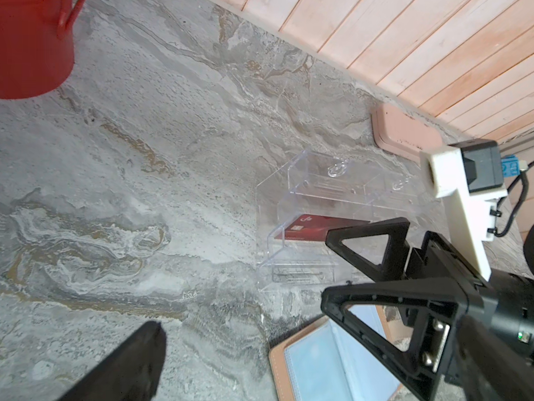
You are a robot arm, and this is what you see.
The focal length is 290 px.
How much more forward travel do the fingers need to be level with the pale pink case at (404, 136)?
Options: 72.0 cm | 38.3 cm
38.3 cm

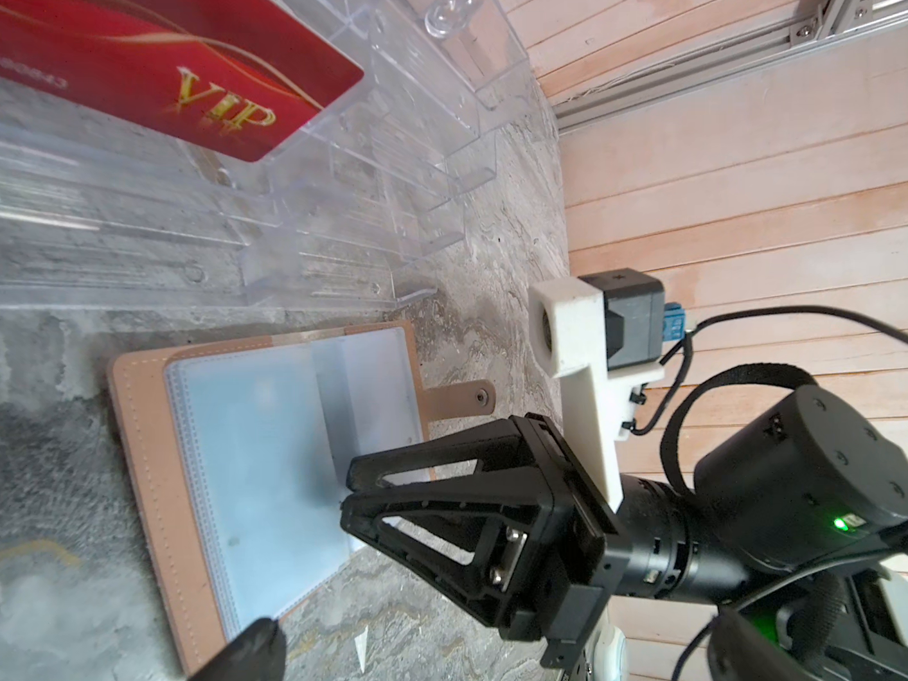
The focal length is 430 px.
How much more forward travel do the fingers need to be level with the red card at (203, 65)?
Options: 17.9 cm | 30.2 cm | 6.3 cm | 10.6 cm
6.3 cm

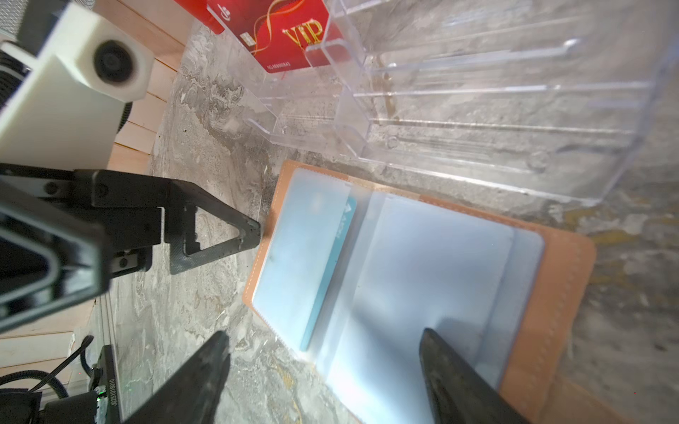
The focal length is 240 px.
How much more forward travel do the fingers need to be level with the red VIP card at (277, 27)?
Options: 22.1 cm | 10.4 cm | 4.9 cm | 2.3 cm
10.4 cm

